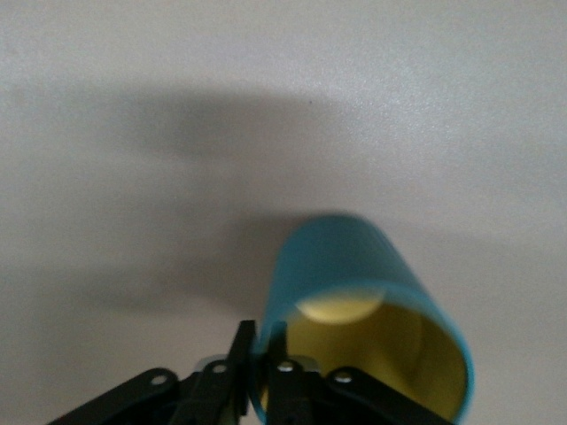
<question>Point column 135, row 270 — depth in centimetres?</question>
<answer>Depth: 21.6 centimetres.</answer>
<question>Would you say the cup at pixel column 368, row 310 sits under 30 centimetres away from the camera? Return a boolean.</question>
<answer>true</answer>
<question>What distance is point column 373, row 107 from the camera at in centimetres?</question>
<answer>Close to 18.3 centimetres.</answer>
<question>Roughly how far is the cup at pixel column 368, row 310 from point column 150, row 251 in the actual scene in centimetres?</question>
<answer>I'd say 14.1 centimetres.</answer>
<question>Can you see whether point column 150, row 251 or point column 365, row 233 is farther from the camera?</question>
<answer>Point column 150, row 251 is more distant.</answer>
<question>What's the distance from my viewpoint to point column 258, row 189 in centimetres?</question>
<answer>19.8 centimetres, roughly.</answer>
